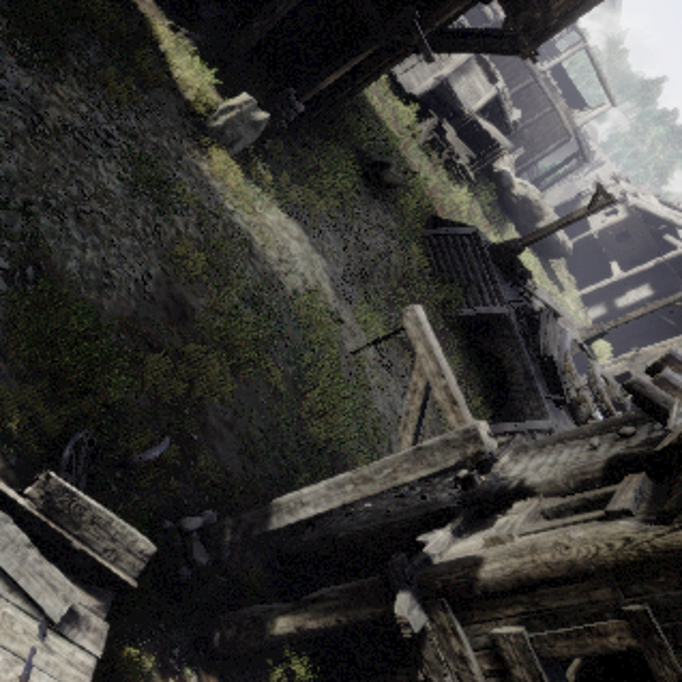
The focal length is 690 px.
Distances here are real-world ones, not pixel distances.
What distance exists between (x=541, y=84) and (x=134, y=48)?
3978 cm

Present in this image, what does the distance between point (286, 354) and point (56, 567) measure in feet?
25.7

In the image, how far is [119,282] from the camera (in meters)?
10.2

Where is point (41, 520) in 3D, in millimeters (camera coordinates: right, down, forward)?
(-2642, 1539, 5995)

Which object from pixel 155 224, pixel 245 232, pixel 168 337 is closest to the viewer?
pixel 168 337

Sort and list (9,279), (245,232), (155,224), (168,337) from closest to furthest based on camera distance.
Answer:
(9,279)
(168,337)
(155,224)
(245,232)

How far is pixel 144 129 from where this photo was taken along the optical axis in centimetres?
1282

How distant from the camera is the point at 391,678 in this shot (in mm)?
10221

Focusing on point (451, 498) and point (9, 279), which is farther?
point (451, 498)

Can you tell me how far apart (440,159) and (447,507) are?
2741 centimetres

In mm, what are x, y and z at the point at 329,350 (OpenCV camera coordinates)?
(-333, 125, 15122)

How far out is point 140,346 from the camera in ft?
32.7

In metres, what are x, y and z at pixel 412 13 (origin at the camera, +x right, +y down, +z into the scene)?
(1.64, -7.67, 15.44)

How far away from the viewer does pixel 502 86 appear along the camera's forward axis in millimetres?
39111

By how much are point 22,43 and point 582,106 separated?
52025 millimetres

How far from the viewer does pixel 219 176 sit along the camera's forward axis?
14.7 m

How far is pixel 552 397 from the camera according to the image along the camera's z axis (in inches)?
968

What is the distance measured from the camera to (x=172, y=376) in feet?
33.8

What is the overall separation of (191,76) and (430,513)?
11091 mm

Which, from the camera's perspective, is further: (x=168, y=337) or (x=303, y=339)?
(x=303, y=339)

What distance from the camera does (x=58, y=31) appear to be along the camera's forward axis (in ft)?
37.9

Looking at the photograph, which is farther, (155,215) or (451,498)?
(155,215)

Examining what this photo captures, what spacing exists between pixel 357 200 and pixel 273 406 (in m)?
11.7
